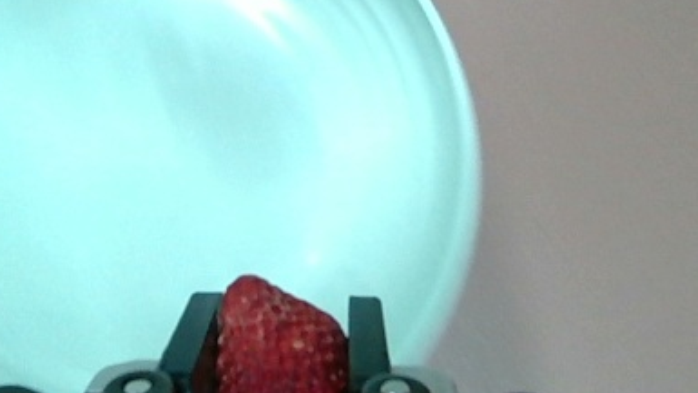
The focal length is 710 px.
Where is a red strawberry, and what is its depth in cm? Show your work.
Pixel: (280, 368)
Edges: (216, 361), (346, 371)
Span in pixels = sqrt((346 - 216)^2 + (371 - 361)^2) = 130 px
Actual span: about 2.6 cm
Distance from the camera = focal length * actual span / span in pixels = 710 * 2.6 / 130 = 14.2 cm
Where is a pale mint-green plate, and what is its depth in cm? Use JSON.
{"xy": [133, 147], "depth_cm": 22.5}
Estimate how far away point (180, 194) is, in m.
0.227
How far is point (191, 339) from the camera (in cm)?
13.9
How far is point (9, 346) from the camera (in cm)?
22.5
